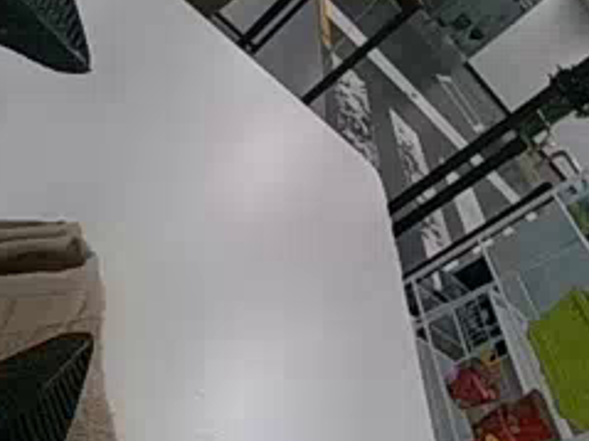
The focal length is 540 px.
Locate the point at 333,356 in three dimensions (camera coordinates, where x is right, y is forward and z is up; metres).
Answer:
(0.036, 0.492, -0.123)

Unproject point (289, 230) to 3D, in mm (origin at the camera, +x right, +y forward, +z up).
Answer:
(-5, 557, -10)

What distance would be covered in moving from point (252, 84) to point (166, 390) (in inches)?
18.11

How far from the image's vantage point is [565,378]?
138.1 centimetres

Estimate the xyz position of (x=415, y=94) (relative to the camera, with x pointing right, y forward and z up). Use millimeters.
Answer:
(1349, 5915, 1408)

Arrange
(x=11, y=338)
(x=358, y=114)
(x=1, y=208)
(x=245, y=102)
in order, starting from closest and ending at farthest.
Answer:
(x=11, y=338)
(x=1, y=208)
(x=245, y=102)
(x=358, y=114)

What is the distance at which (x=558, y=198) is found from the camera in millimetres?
1619

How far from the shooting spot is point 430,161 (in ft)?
15.605

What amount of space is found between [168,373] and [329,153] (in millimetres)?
472

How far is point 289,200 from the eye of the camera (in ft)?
1.948

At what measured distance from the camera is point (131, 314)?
1.157ft

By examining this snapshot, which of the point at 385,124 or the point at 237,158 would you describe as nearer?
the point at 237,158

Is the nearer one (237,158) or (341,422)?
(341,422)

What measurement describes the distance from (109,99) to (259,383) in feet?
0.878

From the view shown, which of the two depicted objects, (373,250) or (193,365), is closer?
(193,365)

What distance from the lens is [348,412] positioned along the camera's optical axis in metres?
0.459

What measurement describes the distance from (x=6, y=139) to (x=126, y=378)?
0.177 metres

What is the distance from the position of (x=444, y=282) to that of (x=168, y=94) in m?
2.355

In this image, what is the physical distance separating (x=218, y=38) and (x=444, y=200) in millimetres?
1880

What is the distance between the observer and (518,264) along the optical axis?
1916 millimetres

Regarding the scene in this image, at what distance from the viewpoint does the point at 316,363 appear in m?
0.467

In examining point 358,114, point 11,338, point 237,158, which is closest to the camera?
point 11,338

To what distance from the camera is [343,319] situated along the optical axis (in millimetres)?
540
